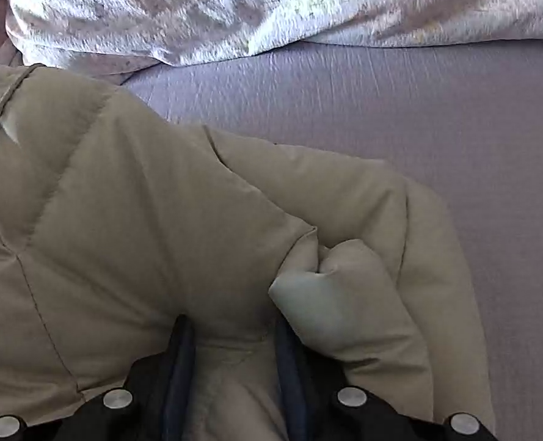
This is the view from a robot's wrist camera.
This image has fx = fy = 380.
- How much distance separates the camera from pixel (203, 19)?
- 26.9 cm
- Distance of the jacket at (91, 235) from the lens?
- 10.3 cm
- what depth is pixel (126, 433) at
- 6.6 cm
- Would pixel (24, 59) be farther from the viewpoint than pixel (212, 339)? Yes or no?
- yes
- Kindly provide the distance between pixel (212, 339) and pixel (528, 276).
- 16.2 cm
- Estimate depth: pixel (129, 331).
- 10.7 cm
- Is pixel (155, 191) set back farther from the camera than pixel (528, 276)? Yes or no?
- no
